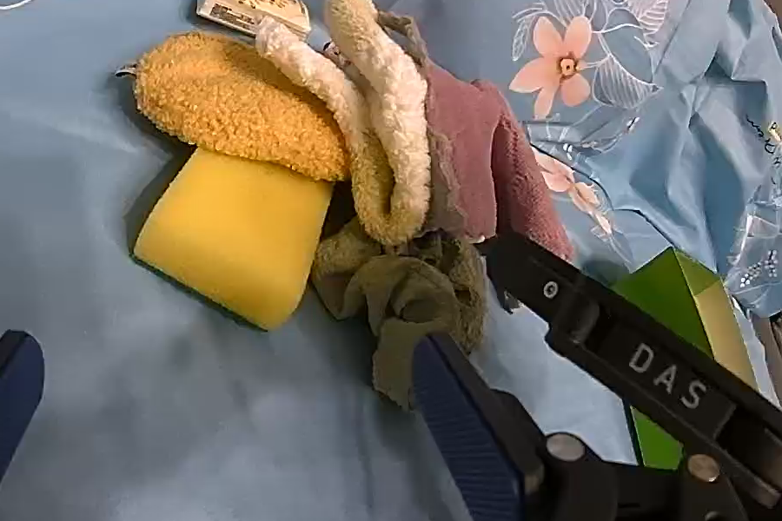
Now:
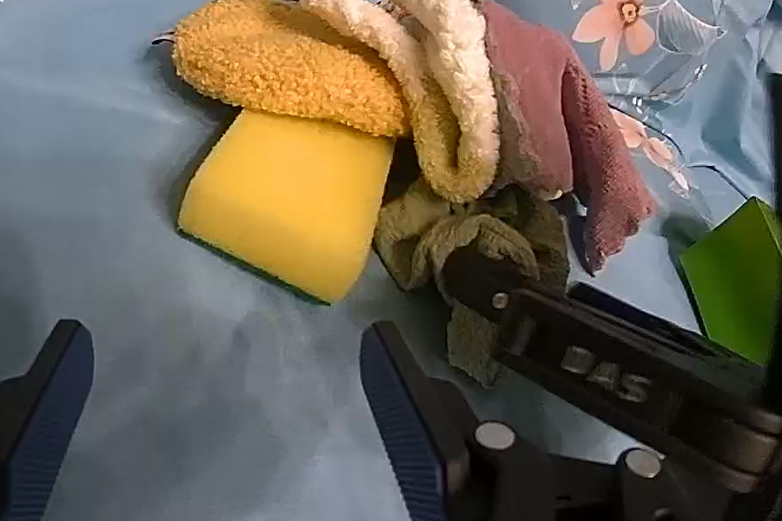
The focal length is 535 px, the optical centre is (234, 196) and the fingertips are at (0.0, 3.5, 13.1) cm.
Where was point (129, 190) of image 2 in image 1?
[88, 215]
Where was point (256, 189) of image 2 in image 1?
[207, 224]
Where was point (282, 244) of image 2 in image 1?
[228, 275]
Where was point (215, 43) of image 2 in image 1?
[177, 84]
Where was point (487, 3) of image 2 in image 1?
[431, 67]
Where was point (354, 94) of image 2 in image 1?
[301, 142]
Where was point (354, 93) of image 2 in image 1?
[301, 141]
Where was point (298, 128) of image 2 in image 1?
[247, 168]
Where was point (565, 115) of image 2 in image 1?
[494, 168]
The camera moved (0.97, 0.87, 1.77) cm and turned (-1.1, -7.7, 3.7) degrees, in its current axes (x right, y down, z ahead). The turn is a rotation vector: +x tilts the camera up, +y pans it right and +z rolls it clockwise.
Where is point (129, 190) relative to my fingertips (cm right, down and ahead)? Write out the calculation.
In image 1: (88, 215)
Lens distortion: too large to triangulate
Depth: about 19.5 cm
Right of the camera = (x - centre x) * depth / focal length = (129 - 234) * 19.5 / 535 = -3.8 cm
Down from the camera = (y - centre y) * depth / focal length = (190 - 196) * 19.5 / 535 = -0.2 cm
From the fingertips = (right, down, depth) - fingertips = (-3.8, -0.2, 19.5) - (0.0, 3.5, 13.1) = (-3.8, -3.7, 6.4) cm
Between the fingers? no
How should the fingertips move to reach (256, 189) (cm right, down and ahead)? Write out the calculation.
In image 1: (207, 224)
Lens distortion: small
Corrected for the turn = (207, 224) rotated by (1.1, 7.7, -3.7) degrees = (281, 213)
Disparity in x = 281 - 256 = 25 px
Pixels from centre = 281 - 234 = 47 px
Depth = (focal length * move right - pixels from centre * move ahead) / disparity = (535 * 0.97 - 47 * 1.77) / 25 = (518.95 - 83.19) / 25 = 435.76 / 25 = 17.4 cm
Right of the camera = (x - centre x) * depth / focal length = (256 - 234) * 17.4 / 535 = 0.7 cm
Down from the camera = (y - centre y) * depth / focal length = (189 - 196) * 17.4 / 535 = -0.2 cm
From the fingertips = (right, down, depth) - fingertips = (0.7, -0.2, 17.4) - (0.0, 3.5, 13.1) = (0.7, -3.7, 4.3) cm
Between the fingers? no
